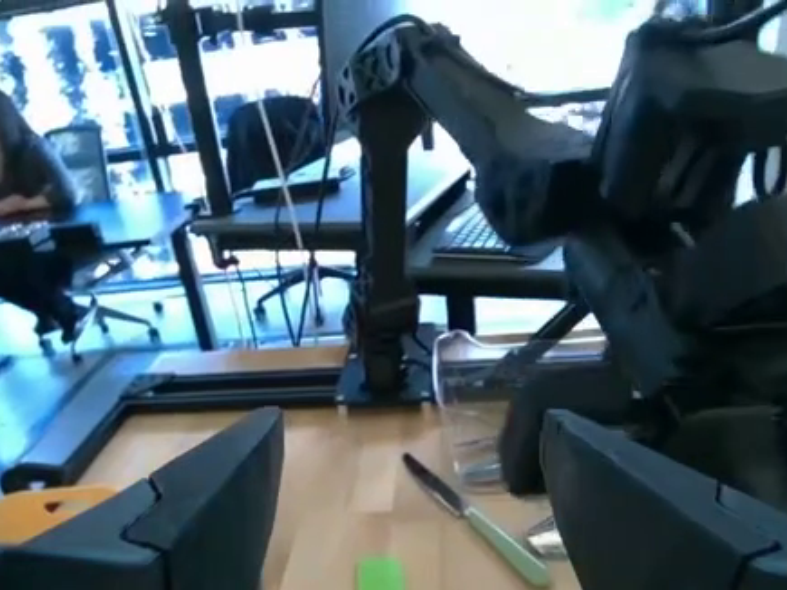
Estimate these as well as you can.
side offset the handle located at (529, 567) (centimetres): right by 14
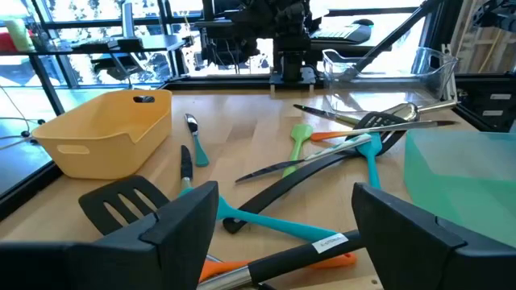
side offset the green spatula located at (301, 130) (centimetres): right by 7
